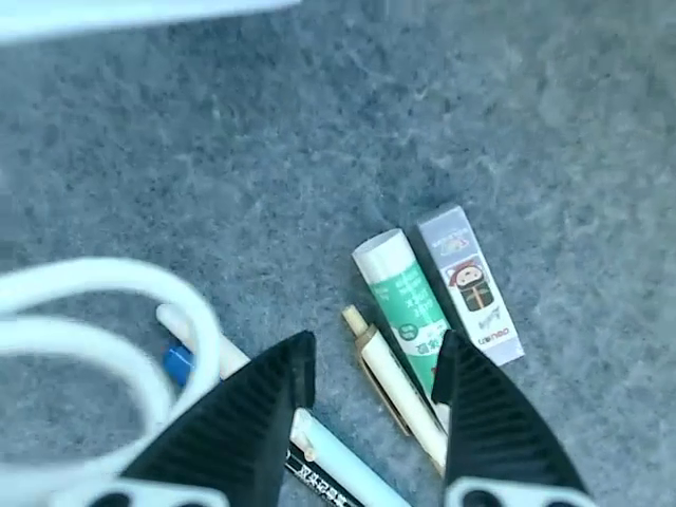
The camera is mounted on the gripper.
Query: Tell me the distance between the camera and the glue stick located at (406, 301). Answer in a sentence.
Result: It's 16.4 cm away.
Query: Is it the surface at (614, 423) or the surface at (190, 33) that's farther from the camera? Answer in a sentence.
Result: The more distant is the surface at (614, 423).
Query: Along the viewing direction, how far away is the surface at (312, 415)? Tell me briefly.
Result: 19.1 cm, roughly.
Query: How much distance separates the camera from the surface at (352, 87)? Answer in a sentence.
Result: It's about 16.8 cm away.
Query: Judging from the image, how far is the surface at (617, 79) from the glue stick located at (406, 301)? Tell me briefly.
Result: Estimated: 10.8 cm.
Query: Compute the depth of the surface at (634, 277) in camera coordinates. Answer in a sentence.
Result: It's 18.1 cm away.
Query: In this picture, how far from the camera is the surface at (282, 128)? Tell me briefly.
Result: 17.1 cm, roughly.
Query: Where along the depth axis is the surface at (617, 79), counting from the camera? Tell me briefly.
Result: Roughly 16.8 cm.
